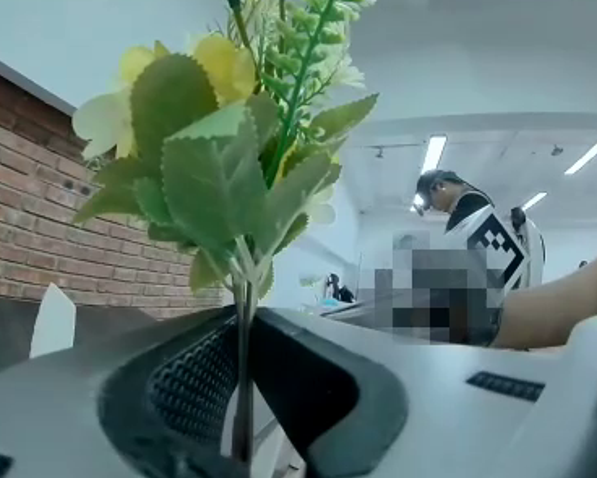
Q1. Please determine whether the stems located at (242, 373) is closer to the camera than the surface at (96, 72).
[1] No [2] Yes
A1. [2]

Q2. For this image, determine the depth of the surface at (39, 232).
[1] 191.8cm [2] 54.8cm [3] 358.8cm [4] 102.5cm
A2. [2]

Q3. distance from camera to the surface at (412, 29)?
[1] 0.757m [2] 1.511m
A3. [2]

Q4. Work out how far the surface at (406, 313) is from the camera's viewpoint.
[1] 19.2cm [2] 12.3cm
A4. [1]

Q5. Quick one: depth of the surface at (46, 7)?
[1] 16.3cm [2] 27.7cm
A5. [2]

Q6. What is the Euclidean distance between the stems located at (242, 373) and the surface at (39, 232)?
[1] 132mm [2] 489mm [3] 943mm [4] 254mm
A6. [3]

